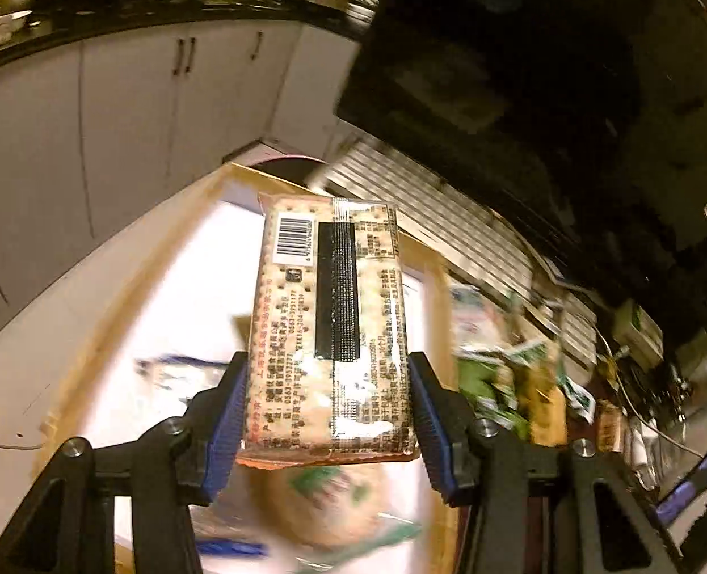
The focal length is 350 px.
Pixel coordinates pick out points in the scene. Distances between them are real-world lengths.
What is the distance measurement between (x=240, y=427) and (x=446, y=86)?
1.317 ft

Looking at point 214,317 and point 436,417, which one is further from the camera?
point 214,317

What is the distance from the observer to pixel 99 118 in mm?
645

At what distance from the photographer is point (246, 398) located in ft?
0.319

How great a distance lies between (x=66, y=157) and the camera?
1.996 feet

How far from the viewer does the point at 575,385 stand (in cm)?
35.3

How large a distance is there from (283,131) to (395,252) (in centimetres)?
169.9

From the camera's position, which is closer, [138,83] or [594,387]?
[594,387]

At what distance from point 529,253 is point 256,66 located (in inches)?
49.88

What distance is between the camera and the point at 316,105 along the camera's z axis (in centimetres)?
147.5

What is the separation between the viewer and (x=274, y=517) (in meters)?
0.151

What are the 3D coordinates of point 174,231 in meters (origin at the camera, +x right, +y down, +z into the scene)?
(-0.125, -0.039, 0.219)

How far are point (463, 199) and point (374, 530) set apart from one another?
377 mm

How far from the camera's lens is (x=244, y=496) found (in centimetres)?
15.0

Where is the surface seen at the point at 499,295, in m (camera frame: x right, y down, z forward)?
(0.163, 0.011, 0.366)

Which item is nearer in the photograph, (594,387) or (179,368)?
(179,368)

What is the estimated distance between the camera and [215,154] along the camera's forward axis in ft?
4.312
